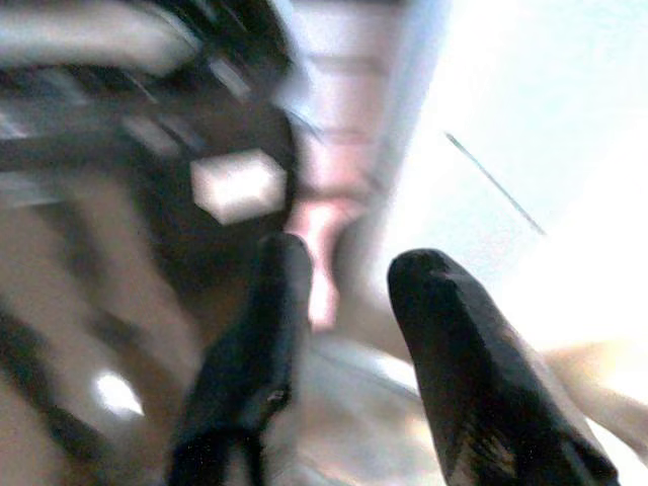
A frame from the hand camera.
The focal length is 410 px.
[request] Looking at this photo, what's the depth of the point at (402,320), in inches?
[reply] Approximately 4 inches
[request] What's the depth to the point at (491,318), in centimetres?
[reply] Approximately 7 centimetres
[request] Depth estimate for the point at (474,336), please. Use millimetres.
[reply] Approximately 65 millimetres
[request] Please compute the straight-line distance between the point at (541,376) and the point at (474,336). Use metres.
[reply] Approximately 0.01 metres
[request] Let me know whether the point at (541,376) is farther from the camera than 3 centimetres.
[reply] Yes
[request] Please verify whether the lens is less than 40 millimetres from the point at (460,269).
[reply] No
